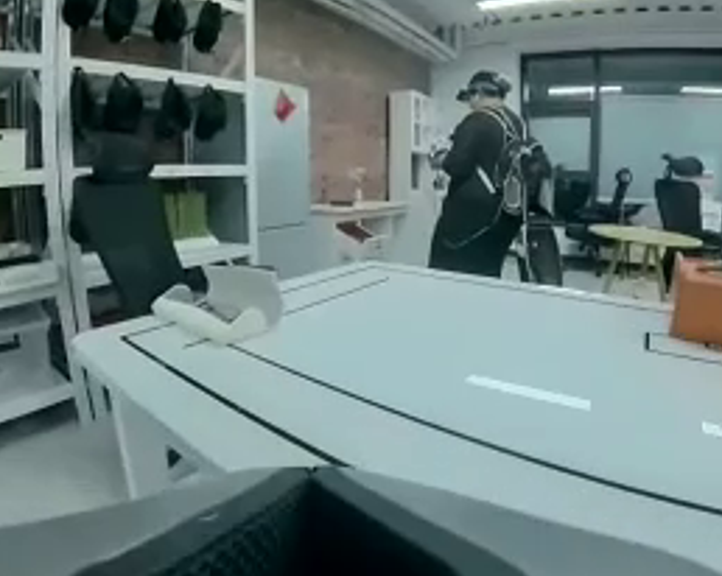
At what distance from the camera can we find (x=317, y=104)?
340.8cm

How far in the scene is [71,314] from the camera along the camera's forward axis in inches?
55.93

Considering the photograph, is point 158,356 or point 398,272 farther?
point 398,272

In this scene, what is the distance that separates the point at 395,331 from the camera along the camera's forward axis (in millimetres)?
485

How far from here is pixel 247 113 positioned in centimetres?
199.6

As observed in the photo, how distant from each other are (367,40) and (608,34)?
2645 millimetres

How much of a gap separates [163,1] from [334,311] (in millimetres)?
1732

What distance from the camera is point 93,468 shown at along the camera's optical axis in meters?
1.304

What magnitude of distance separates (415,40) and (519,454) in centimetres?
487.9

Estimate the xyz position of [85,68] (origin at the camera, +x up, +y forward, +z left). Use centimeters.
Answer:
(84.4, 129.9, 105.4)

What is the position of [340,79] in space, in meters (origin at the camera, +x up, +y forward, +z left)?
(1.927, 3.620, 0.173)

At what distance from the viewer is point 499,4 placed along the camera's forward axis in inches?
126.72

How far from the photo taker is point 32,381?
137.8 cm

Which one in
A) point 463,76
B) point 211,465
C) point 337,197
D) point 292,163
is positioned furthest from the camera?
point 463,76

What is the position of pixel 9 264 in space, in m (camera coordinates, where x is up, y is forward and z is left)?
(0.070, 1.223, 1.260)

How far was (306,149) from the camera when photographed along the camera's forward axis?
97.75 inches

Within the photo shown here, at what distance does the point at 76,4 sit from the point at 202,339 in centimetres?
157.6

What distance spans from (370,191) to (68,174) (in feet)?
10.547

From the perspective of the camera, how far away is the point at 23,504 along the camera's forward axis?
42.05 inches

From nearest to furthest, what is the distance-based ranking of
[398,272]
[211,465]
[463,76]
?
[211,465]
[398,272]
[463,76]

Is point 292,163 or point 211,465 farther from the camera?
point 292,163

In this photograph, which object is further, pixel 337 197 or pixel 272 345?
pixel 337 197

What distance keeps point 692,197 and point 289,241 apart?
2.583 meters
